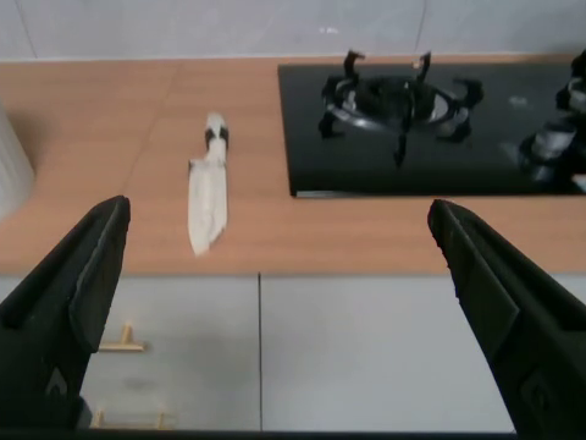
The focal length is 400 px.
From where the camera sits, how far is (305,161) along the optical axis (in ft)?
1.50

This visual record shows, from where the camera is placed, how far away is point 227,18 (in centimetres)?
76.8

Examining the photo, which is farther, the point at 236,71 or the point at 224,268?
the point at 236,71

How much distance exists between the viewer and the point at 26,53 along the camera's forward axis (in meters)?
0.77

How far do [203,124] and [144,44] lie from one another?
39.1 cm

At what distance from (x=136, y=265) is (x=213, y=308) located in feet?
0.40

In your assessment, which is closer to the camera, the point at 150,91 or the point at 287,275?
the point at 287,275

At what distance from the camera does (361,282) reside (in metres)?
0.41

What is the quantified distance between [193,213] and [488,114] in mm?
429

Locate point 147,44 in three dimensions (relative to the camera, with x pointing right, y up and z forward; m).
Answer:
(-0.300, 0.360, 0.783)

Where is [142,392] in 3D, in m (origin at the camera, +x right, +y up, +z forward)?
(-0.227, -0.260, 0.572)

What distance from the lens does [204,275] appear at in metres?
0.40

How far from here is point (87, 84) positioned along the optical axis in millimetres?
622

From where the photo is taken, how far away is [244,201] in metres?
0.41

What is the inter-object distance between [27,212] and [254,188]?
0.791ft

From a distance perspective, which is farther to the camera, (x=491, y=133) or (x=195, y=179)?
(x=491, y=133)

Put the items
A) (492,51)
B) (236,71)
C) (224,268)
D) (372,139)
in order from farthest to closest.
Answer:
1. (492,51)
2. (236,71)
3. (372,139)
4. (224,268)

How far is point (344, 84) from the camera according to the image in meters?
0.60

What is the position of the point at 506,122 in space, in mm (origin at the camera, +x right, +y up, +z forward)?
(278, 128, 549)

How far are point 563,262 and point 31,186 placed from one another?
547 millimetres

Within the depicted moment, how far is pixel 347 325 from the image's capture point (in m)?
0.46

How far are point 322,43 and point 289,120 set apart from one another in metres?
0.37

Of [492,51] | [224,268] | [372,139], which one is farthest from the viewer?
[492,51]
